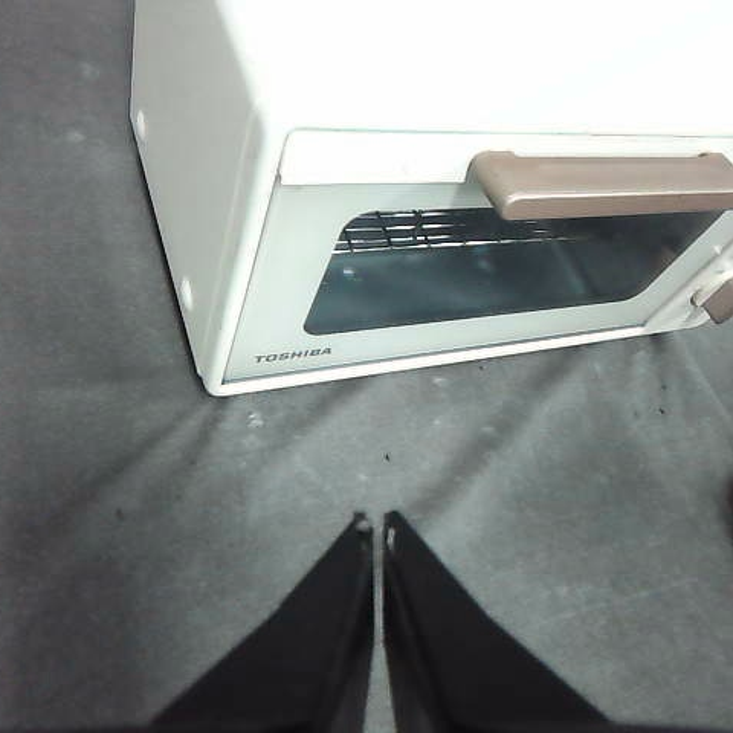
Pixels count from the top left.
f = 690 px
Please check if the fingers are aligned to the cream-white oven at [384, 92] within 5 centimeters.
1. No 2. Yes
1
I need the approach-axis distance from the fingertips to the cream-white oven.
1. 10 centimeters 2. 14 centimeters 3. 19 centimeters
2
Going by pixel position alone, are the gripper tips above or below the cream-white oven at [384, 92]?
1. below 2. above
1
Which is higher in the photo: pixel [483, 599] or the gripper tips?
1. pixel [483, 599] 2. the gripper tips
2
